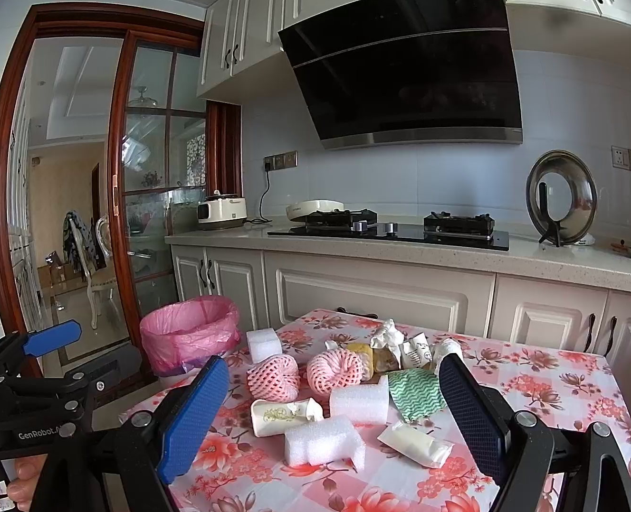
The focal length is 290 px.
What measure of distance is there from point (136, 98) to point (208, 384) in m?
1.882

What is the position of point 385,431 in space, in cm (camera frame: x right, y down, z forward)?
(9.0, 23.1, 33.0)

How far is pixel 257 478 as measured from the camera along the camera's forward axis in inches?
11.04

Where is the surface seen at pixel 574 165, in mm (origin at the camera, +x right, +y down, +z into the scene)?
(769, -300, 597)

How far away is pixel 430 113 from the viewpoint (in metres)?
0.983

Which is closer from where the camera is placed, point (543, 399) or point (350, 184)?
point (543, 399)

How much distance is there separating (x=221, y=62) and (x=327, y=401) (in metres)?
1.693

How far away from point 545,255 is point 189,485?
2.643ft

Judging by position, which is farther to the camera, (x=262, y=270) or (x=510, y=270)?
(x=262, y=270)

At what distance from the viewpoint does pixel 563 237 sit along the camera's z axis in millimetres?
663

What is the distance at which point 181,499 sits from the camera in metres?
0.233

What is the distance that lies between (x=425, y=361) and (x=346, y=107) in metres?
1.087

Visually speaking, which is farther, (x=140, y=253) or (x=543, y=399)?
(x=140, y=253)

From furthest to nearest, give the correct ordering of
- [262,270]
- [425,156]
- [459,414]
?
1. [425,156]
2. [262,270]
3. [459,414]

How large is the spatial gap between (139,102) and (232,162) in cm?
77.1

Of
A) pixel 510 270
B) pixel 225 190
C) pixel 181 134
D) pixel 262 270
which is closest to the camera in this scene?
pixel 510 270

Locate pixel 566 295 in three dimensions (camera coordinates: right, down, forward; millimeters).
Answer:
(554, 74, 469)

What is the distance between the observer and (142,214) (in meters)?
1.493

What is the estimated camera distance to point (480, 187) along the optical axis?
1.043 meters

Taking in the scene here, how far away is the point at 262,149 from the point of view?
5.702 feet

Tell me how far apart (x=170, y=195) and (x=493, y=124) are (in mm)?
1729

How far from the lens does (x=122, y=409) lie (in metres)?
1.145

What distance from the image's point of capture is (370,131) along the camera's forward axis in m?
1.179
